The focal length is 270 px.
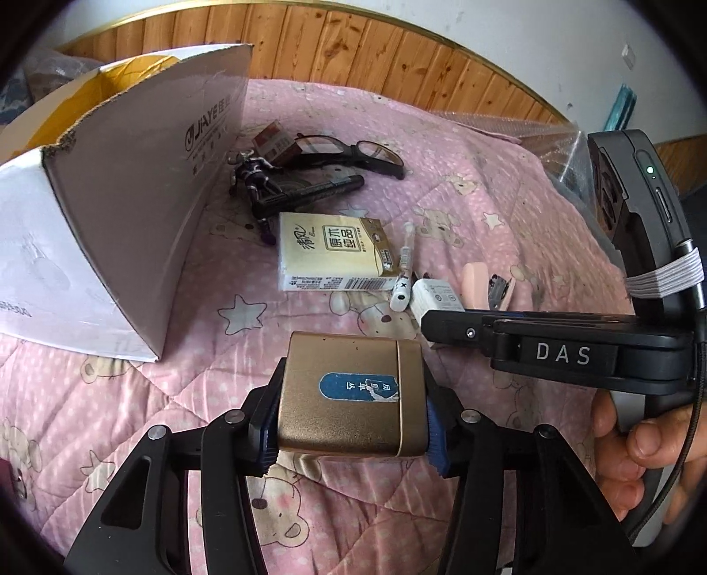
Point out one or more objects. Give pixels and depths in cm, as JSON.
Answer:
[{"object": "cardboard box", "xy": [133, 221], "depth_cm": 8.9}, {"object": "quilt", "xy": [133, 420], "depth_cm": 9.9}, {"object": "gold tin", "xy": [354, 394], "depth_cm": 8.8}]

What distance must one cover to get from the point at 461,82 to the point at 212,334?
2.582 feet

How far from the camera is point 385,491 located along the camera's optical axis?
113 millimetres

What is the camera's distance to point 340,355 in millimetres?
96

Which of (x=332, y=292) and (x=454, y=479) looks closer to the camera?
(x=454, y=479)

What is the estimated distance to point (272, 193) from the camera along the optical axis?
20.0cm

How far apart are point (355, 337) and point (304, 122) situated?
0.370m

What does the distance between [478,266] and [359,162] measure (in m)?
0.172

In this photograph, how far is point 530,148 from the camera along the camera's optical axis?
0.645 metres

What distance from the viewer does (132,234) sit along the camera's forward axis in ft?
0.298

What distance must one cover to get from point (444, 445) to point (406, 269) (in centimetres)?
13.8

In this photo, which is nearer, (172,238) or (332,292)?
(172,238)

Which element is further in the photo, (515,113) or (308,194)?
(515,113)

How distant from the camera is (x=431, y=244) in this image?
0.241 metres

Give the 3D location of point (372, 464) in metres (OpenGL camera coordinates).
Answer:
(0.012, -0.089, -0.122)

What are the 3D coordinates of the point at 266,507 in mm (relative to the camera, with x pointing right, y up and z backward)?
(-40, -103, -96)

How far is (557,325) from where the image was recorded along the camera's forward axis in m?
0.062

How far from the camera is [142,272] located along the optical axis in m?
0.106
